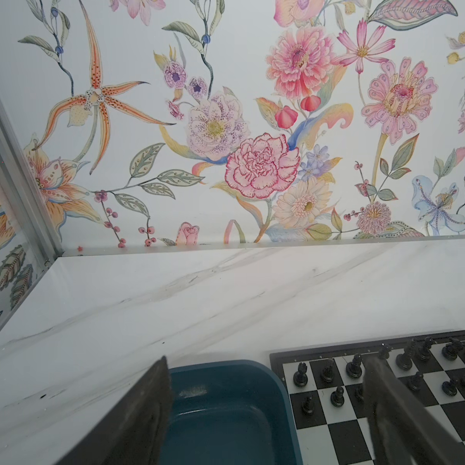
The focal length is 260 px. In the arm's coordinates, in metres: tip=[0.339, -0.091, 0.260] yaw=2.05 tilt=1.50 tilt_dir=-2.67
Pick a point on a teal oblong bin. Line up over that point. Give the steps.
Teal oblong bin: at (234, 406)
Going straight down, the gripper lands: below the image
Offset right in the image: about -0.022 m
Offset up in the image: about 0.111 m
Image right, in the arm's axes = (cos(yaw), sin(yaw)) = (cos(2.05), sin(2.05)) = (-0.461, 0.887)
Image up, in the arm's axes = (-sin(yaw), cos(yaw)) = (-0.887, -0.461)
Move = offset right * image right + offset up * image up = -0.022 * (-0.461, 0.887) + 0.111 * (-0.887, -0.461) = (-0.088, -0.071) m
Target = tip + move = (0.339, -0.091) + (-0.088, -0.071) = (0.251, -0.162) m
Length of the move = sqrt((-0.088)^2 + (-0.071)^2) = 0.113 m
Lined up before the move (within 0.02 m)? 0.113 >= 0.02, so no
